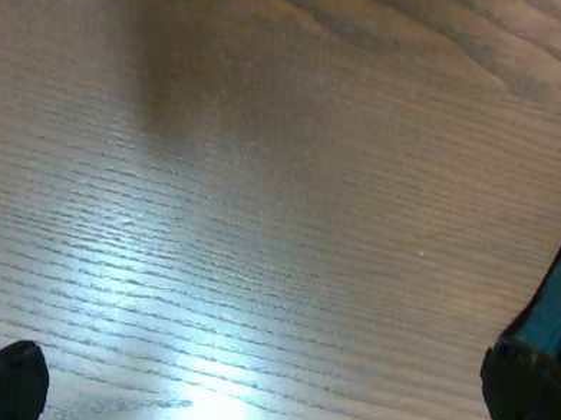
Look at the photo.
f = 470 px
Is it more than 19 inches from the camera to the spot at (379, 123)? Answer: no
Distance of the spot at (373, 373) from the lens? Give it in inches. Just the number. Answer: 9.4
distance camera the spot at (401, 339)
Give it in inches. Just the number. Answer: 9.3
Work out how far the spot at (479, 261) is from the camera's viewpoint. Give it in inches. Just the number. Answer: 9.2
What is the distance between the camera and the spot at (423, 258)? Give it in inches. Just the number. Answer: 9.0
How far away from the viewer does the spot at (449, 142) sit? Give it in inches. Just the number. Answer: 8.5
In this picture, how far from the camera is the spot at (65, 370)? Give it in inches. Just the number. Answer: 8.4
